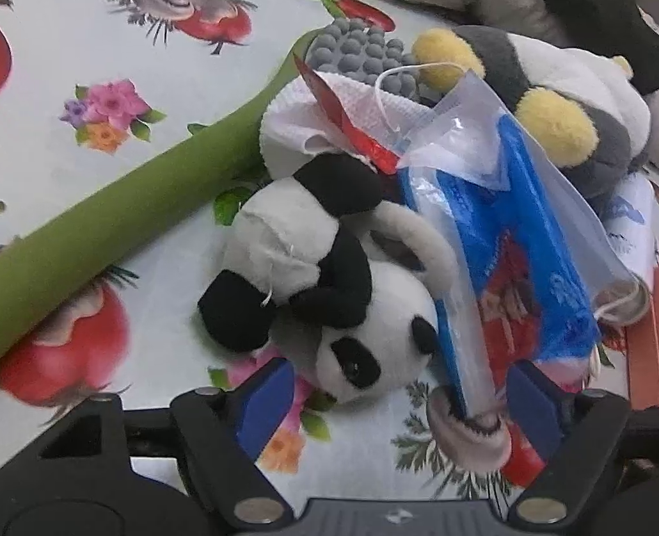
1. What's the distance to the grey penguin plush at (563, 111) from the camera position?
267 mm
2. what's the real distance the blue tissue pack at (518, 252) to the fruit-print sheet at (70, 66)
282 mm
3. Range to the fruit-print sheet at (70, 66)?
246 mm
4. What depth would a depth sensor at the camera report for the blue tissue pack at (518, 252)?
224 mm
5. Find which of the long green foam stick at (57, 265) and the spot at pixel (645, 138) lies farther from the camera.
the spot at pixel (645, 138)
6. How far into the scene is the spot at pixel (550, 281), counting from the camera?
211 mm
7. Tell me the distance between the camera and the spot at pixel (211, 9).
331 mm
